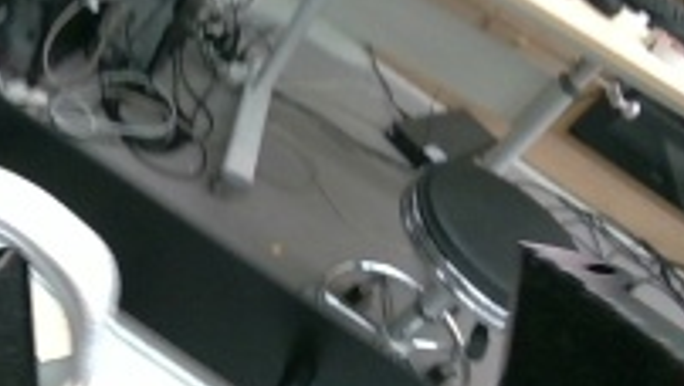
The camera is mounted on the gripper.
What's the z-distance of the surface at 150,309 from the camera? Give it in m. about 0.120 m
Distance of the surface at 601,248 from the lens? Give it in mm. about 2467 mm
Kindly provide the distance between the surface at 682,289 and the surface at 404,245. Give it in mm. about 1188 mm
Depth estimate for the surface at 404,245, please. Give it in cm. about 181.9 cm
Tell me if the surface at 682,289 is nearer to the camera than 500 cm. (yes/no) yes
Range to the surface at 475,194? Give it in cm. about 118.8 cm
